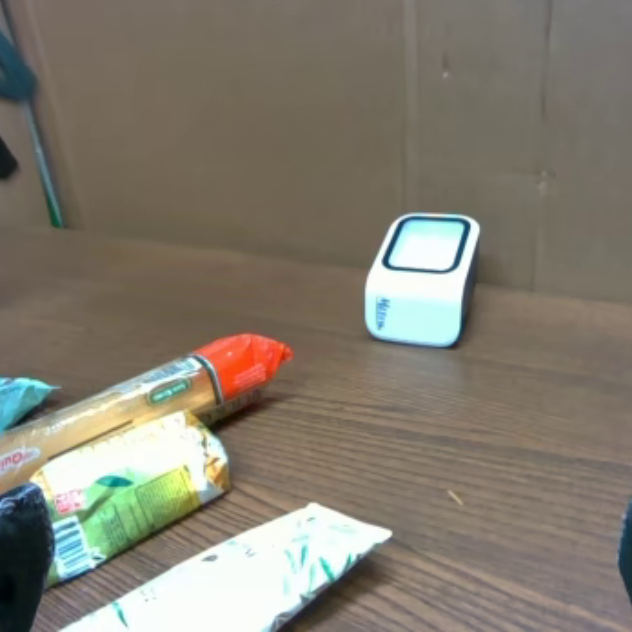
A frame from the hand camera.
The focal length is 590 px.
Operator: Is the white barcode scanner's pixel x-coordinate less than half the image width?
Robot: no
Operator: From the wrist camera's view, which side of the white barcode scanner faces toward the gripper: right or left?
Robot: left
